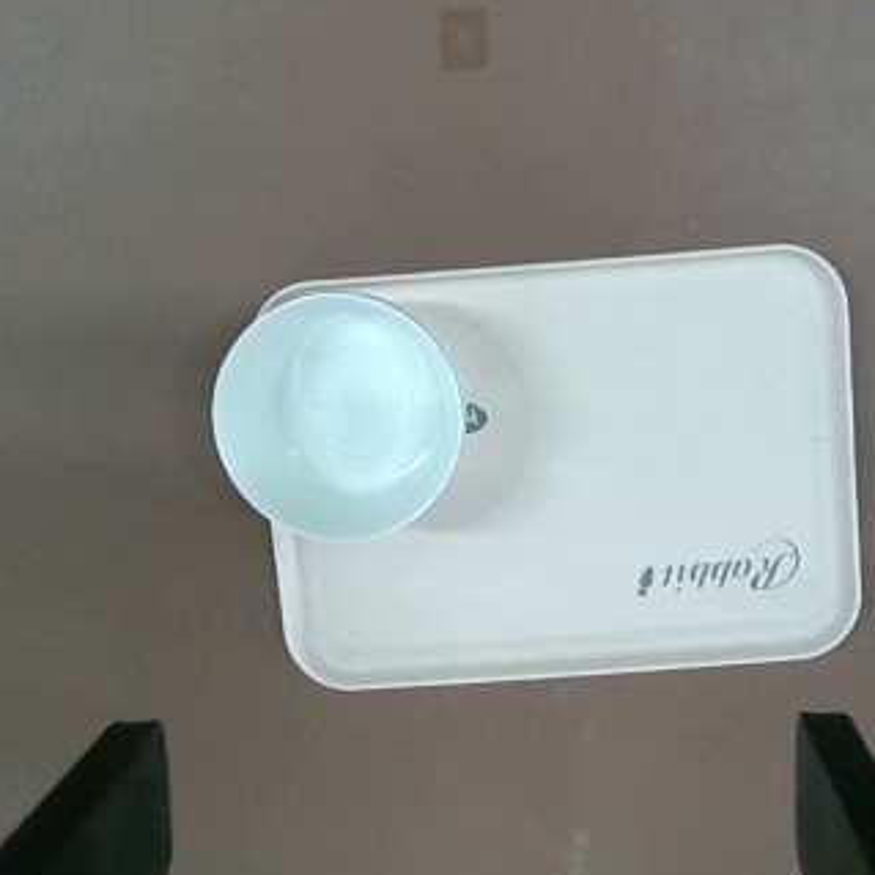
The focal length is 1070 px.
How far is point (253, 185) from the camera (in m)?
0.546
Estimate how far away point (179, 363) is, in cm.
55.9
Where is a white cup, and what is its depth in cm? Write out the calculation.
Position in the image: (336, 407)
Endpoints: (218, 376), (457, 456)
Size in the image = sqrt((457 - 218)**2 + (456 - 376)**2) = 252 px
Physical size ~ 11.9 cm
Depth = focal length * physical size / size in the image = 1070 * 11.9 / 252 = 50.5 cm
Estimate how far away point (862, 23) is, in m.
0.529
